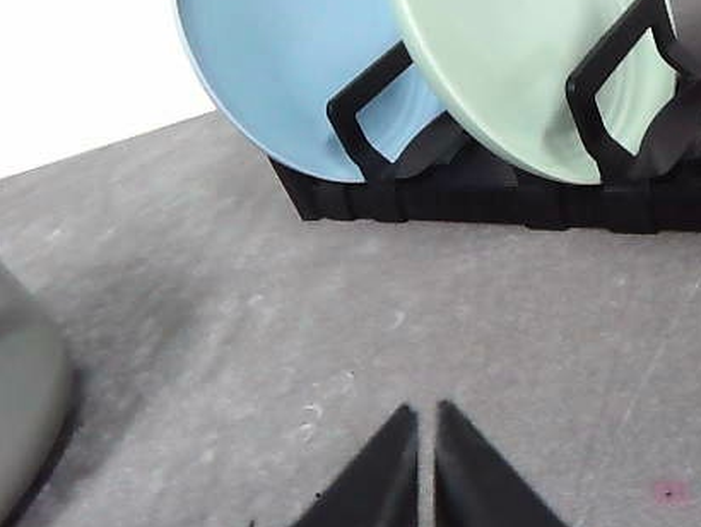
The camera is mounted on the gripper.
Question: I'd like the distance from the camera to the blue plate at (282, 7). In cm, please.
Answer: 48 centimetres.

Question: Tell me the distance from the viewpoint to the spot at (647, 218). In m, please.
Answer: 0.35 metres.

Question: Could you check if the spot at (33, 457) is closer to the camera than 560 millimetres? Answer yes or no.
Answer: Yes.

